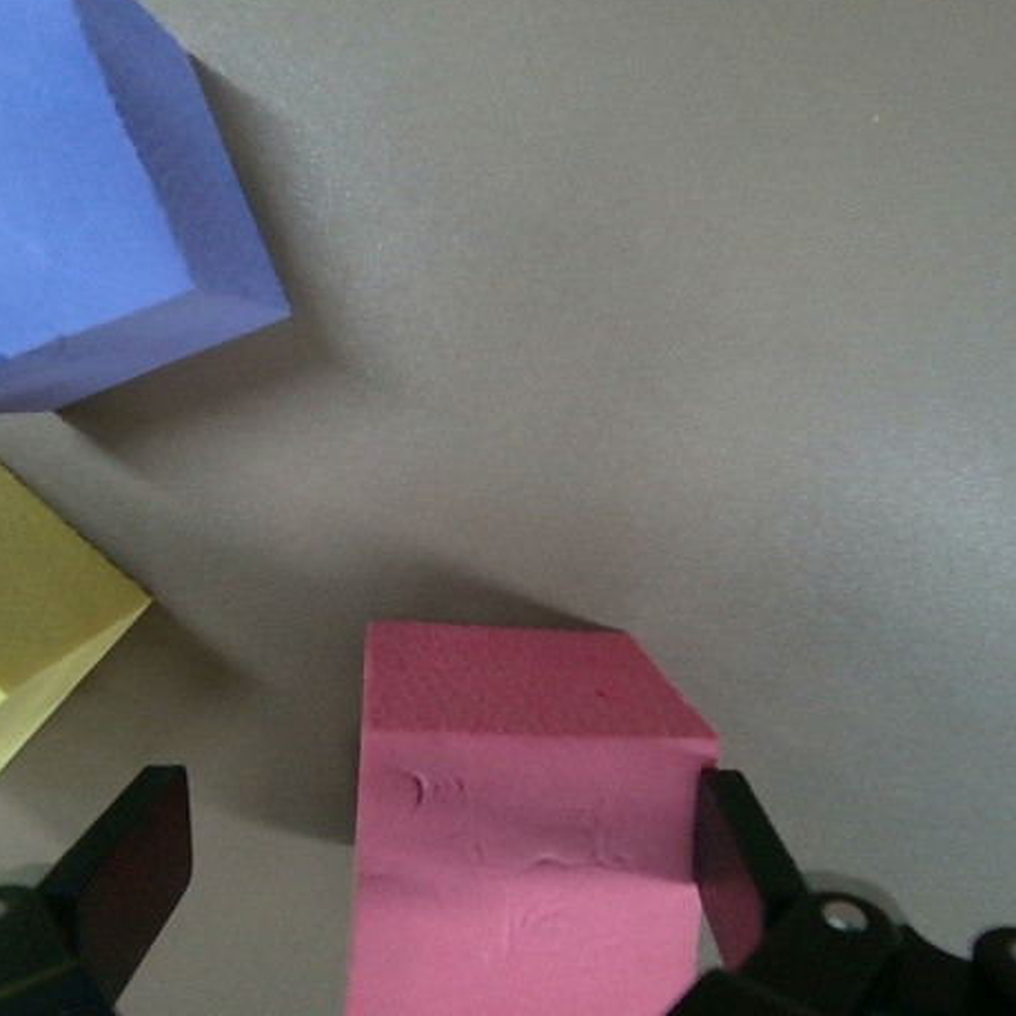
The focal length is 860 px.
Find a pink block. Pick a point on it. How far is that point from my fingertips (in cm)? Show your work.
Where the fingertips would meet: at (441, 818), depth ≈ 16.4 cm
Pink block: at (535, 759), depth ≈ 14.0 cm
Ahead = object depth - fingertip depth = 14.0 - 16.4 = -2.4 cm
Right of the fingertips ≈ 1.7 cm
Down from the fingertips ≈ -1.9 cm
Total distance = √(ahead² + right² + down²) = √((-2.4)² + 1.7² + (-1.9)²) = 3.5 cm
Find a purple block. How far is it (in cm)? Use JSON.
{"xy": [16, 229], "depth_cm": 12.8}
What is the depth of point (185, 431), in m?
0.192
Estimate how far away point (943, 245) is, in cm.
18.7
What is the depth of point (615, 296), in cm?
18.8
